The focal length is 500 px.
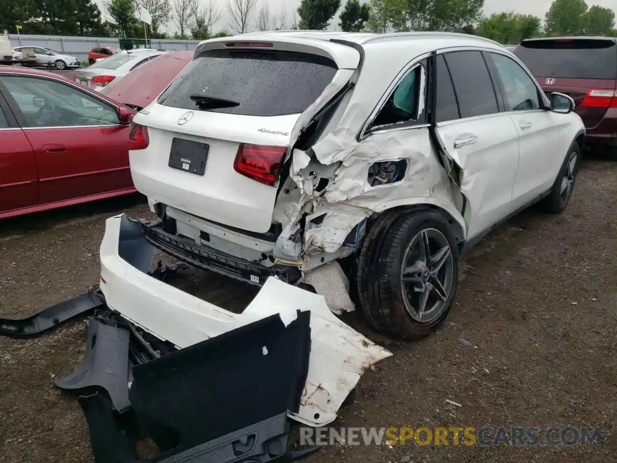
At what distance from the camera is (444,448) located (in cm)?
241

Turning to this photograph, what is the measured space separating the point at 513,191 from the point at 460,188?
1044 mm

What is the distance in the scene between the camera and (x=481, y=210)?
141 inches

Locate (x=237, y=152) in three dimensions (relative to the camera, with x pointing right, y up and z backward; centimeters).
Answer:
(-36, 41, -256)

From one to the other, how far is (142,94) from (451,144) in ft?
18.1

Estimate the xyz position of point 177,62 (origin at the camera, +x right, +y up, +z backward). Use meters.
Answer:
(-2.03, 2.61, -7.70)

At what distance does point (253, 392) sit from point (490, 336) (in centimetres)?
182

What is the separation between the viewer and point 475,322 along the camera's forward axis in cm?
346

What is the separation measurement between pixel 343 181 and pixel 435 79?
3.70 ft

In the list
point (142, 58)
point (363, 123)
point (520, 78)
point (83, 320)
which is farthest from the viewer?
point (142, 58)

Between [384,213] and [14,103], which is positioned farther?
[14,103]

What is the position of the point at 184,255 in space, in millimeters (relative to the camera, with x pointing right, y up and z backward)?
(-756, -145, -3033)

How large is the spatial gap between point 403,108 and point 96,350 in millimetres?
2242

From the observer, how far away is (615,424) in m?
2.56

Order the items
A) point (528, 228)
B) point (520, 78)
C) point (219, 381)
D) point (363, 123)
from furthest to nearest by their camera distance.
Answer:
point (528, 228) → point (520, 78) → point (363, 123) → point (219, 381)

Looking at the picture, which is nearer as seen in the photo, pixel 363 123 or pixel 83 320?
pixel 363 123

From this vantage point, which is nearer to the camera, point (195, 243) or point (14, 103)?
point (195, 243)

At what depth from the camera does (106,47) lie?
115ft

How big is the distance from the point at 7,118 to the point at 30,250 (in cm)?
123

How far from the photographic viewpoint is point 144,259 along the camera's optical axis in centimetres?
339

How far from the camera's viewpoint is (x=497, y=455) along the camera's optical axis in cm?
238

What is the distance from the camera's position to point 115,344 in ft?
9.02

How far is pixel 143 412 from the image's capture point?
2.14 metres
